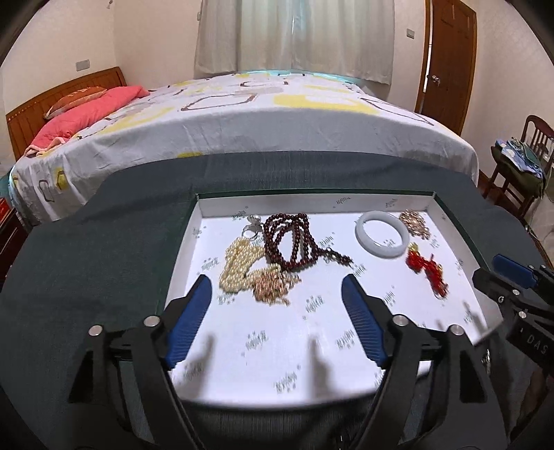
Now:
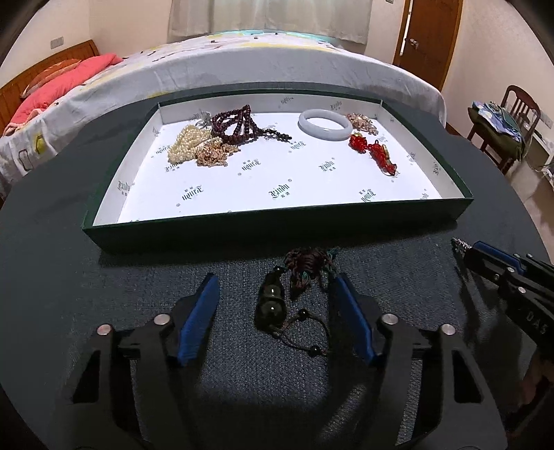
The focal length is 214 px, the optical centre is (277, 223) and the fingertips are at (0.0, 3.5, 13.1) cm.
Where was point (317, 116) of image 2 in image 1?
[373, 219]
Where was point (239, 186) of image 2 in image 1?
[306, 336]
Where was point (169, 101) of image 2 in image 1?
[209, 194]
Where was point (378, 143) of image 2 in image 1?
[433, 259]
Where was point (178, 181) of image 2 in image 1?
[237, 321]
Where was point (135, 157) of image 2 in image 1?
[180, 274]
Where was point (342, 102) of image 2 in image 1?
[397, 199]
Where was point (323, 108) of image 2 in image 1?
[379, 209]
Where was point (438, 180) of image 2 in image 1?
[483, 295]
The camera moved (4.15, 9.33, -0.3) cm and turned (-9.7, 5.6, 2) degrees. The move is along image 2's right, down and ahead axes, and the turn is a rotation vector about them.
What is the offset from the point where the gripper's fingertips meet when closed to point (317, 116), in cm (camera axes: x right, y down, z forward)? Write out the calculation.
In image 1: (373, 219)
Lens distortion: too large to triangulate
Depth by eye: about 26.2 cm
Right of the camera: about 5.5 cm
Down from the camera: about -14.6 cm
From the fingertips = (right, down, depth) - fingertips = (5.5, -14.6, 26.2) - (0.0, 3.5, 13.1) = (5.5, -18.1, 13.1) cm
Would the fingertips close on that exact spot? no
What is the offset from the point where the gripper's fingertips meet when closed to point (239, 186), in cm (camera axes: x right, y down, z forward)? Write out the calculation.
In image 1: (306, 336)
Lens distortion: too large to triangulate
Depth by eye: about 17.4 cm
Right of the camera = (x - centre x) * depth / focal length = (239 - 277) * 17.4 / 214 = -3.1 cm
Down from the camera = (y - centre y) * depth / focal length = (186 - 223) * 17.4 / 214 = -3.0 cm
From the fingertips = (right, down, depth) - fingertips = (-3.1, -3.0, 17.4) - (0.0, 3.5, 13.1) = (-3.1, -6.5, 4.3) cm
Would the fingertips close on that exact spot? no
